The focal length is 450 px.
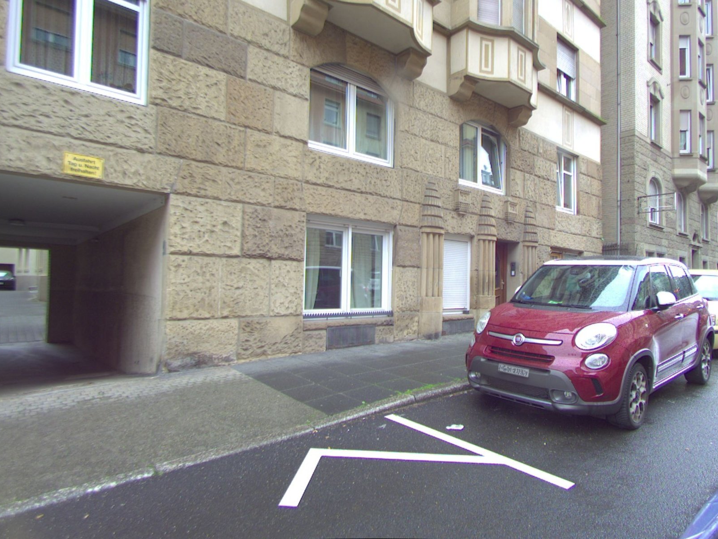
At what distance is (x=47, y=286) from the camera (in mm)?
13001

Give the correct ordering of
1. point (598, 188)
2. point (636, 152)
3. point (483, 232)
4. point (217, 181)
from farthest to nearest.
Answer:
1. point (636, 152)
2. point (598, 188)
3. point (483, 232)
4. point (217, 181)

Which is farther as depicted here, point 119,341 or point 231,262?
point 119,341

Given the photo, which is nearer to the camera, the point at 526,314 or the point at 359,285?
the point at 526,314

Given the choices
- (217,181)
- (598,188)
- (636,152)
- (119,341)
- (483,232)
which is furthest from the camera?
(636,152)

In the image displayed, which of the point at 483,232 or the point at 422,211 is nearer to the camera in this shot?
the point at 422,211

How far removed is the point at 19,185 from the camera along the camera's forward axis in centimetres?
592

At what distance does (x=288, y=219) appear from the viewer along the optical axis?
703 cm

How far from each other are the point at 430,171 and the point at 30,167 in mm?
6503

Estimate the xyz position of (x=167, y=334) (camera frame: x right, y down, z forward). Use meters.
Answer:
(-2.50, 0.82, 5.93)

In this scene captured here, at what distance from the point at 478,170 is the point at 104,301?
8.54m

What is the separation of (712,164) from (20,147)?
26.9 m

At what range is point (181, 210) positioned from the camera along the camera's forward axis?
6.03 meters

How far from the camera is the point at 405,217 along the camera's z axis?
338 inches

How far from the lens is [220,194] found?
20.9 feet

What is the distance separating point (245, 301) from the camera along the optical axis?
6.59 metres

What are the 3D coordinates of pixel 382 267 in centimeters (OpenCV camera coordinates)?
(45, -5, 847)

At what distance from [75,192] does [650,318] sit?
7319 millimetres

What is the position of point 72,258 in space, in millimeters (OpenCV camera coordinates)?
(-8253, -294, 13251)

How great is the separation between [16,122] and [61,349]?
26.5 feet

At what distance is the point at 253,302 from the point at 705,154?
21300 mm

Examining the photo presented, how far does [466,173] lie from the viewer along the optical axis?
35.0 ft

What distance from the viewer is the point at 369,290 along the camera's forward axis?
896 cm
